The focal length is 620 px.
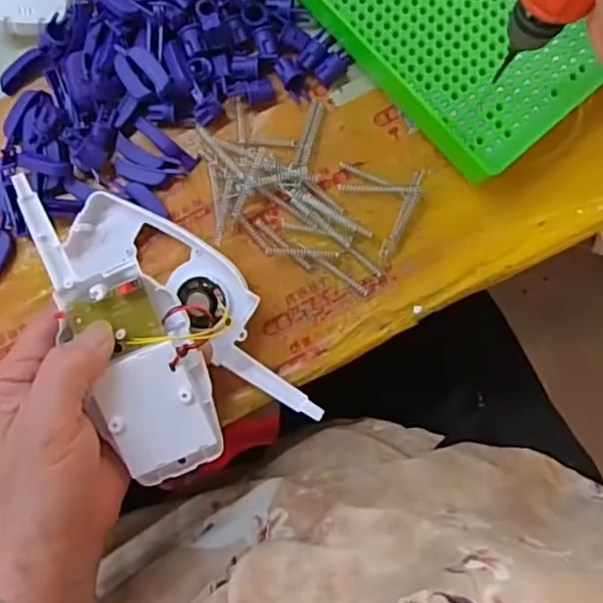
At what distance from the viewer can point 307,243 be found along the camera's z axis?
34.9 cm

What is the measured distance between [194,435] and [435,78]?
0.233 metres

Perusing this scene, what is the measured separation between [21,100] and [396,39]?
22.1 cm

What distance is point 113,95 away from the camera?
1.131 feet

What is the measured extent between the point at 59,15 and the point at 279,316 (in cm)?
21.7

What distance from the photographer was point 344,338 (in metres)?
0.349

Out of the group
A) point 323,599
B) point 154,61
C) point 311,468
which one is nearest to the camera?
point 323,599

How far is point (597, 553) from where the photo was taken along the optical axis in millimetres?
307

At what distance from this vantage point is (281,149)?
35.1cm

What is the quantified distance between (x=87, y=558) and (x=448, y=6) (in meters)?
0.347

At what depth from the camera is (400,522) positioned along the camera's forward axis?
11.75 inches

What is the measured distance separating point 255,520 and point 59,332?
0.147 m

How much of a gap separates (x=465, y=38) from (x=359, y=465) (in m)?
0.249

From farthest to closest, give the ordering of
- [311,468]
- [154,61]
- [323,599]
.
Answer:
[311,468] → [154,61] → [323,599]

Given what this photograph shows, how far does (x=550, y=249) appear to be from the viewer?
0.346 metres

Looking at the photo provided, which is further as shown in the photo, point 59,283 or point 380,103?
point 380,103

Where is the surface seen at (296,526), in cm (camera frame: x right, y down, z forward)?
(-0.4, 11.8, 34.2)

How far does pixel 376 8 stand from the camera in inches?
13.60

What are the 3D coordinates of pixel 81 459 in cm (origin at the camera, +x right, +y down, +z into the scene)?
(-10.0, 7.1, 28.1)

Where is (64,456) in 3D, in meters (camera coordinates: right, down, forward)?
(-0.104, 0.067, 0.270)

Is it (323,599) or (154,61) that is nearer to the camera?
(323,599)

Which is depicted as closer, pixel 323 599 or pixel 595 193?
pixel 323 599

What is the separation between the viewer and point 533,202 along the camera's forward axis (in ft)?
1.175
